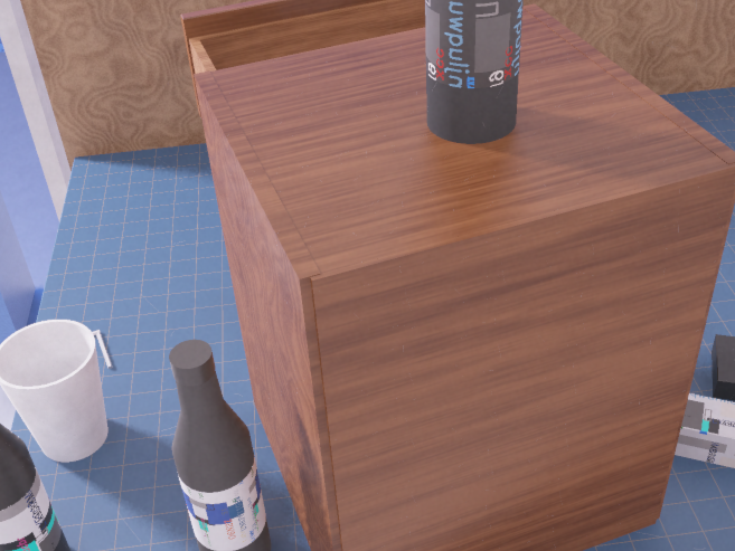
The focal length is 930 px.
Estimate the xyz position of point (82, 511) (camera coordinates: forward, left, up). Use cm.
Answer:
(83.7, 25.7, -21.3)

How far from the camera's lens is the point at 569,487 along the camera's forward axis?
715 mm

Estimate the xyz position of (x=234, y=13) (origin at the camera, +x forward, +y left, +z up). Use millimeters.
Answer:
(839, 120, 235)

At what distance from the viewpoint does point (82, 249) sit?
1.15 m

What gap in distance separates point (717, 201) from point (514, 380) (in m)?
0.17

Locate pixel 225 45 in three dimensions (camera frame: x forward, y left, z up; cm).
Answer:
(84.4, 12.8, 20.8)

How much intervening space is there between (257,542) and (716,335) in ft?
1.65

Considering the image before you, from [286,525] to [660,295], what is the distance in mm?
389

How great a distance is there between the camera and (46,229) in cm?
253.2

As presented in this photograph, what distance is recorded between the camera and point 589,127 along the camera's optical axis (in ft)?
2.02

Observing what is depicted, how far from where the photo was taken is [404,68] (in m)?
0.70

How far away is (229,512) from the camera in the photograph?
0.72 m

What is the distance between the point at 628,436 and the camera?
2.302ft

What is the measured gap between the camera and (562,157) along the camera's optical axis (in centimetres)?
58.9

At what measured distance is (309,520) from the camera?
747mm
